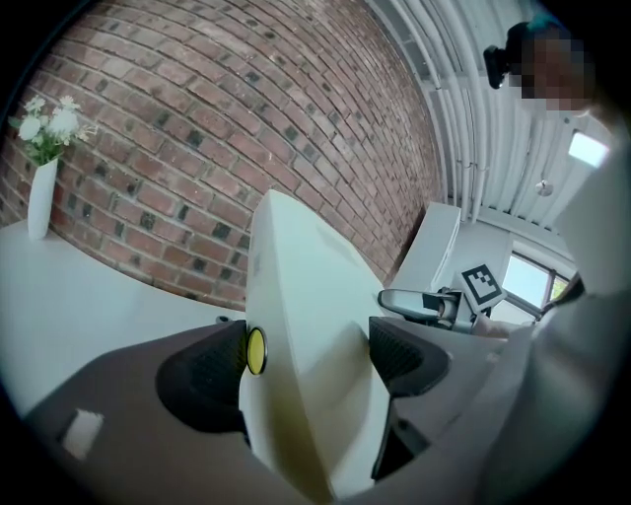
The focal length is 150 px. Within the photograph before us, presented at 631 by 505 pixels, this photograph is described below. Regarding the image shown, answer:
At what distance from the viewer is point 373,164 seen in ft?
1.99

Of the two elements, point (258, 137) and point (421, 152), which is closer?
point (258, 137)

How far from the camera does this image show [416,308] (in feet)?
0.52

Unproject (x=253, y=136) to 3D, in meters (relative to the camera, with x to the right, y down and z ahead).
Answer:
(-0.160, -0.310, 0.332)

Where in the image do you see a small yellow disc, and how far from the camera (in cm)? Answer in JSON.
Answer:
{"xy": [254, 350], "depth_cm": 7.6}

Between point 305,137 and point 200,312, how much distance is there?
621 millimetres

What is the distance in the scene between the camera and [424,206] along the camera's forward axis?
1.14 metres

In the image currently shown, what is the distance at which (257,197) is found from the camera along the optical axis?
0.40 metres

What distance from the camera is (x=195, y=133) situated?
0.25m

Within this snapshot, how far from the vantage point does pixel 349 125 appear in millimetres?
470

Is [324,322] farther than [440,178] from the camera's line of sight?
No

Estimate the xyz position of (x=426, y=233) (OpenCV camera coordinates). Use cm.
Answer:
(88.5, -13.4, 99.4)

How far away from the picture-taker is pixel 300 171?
17.44 inches

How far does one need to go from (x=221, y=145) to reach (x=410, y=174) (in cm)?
106.2

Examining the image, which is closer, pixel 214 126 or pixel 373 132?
pixel 214 126

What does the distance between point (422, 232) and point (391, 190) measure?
52.9cm

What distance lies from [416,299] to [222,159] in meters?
0.49

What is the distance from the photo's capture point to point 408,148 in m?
0.73
